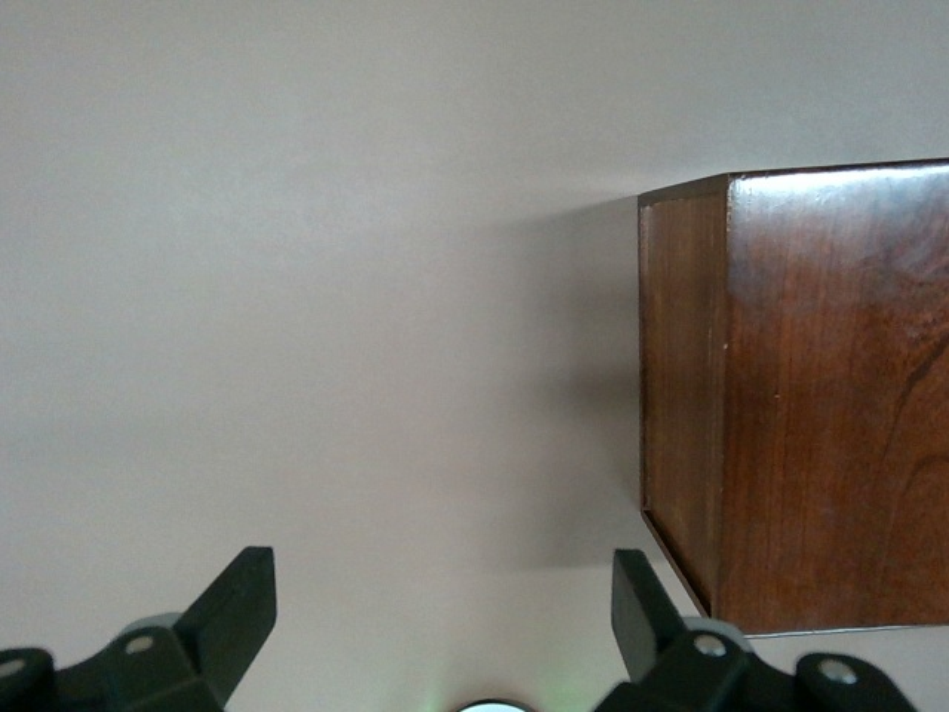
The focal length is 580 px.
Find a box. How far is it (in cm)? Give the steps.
Pixel: (817, 386)
Endpoints: (792, 171), (798, 629)
Apparent size = √((798 - 792)² + (629 - 171)²) = 458 px
Actual size ≈ 33.8 cm
Distance from the camera = focal length · actual size / apparent size = 580 · 33.8 / 458 = 42.8 cm
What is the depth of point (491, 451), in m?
0.633
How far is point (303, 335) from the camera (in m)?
0.606
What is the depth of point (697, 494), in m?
0.463
